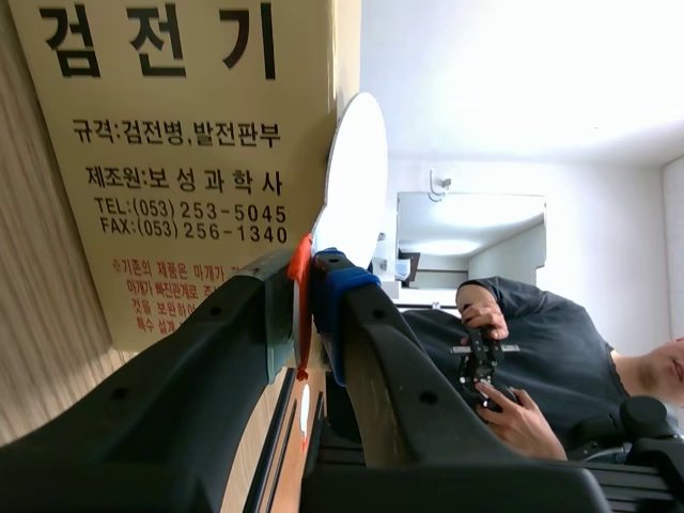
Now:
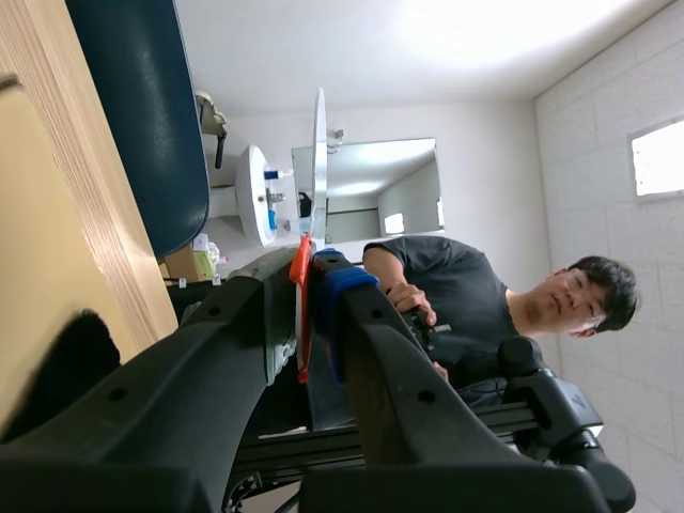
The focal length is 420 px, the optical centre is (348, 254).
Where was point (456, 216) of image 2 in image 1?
[562, 280]
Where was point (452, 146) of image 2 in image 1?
[563, 209]
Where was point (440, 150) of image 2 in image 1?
[549, 211]
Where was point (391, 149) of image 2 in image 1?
[498, 204]
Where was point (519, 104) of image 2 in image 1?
[645, 171]
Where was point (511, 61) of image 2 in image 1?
[640, 124]
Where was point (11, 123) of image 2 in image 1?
out of view
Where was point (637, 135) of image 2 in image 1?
out of view
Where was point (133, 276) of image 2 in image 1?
hidden
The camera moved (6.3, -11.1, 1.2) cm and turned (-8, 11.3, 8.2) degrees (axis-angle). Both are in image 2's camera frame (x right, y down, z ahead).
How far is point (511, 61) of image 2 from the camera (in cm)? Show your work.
Same point in image 1: (640, 124)
Lens distortion: small
With the camera's turn undone = (640, 124) rotated by (8, -11.3, -8.2) degrees = (520, 41)
Disparity in y = 41 - 61 = -20 px
Pixels from centre = 41 - 254 = -213 px
Depth = (focal length * move down - pixels from centre * move ahead) / disparity = (420 * (-11.1) - (-213) * 1.2) / (-20) = (-4662 - (-255.6)) / (-20) = -4406.4 / (-20) = 220.3 cm
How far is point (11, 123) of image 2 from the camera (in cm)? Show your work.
Same point in image 1: out of view, so can't triangulate
Depth by eye ~ 13.7 cm
